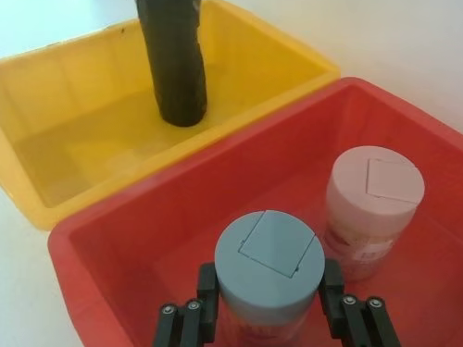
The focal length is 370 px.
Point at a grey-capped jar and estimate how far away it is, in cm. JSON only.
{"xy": [267, 267], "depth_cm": 14.7}
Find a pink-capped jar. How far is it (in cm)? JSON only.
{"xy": [371, 208], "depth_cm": 16.5}
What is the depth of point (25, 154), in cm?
30.2
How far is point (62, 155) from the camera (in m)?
0.30
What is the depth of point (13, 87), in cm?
28.5
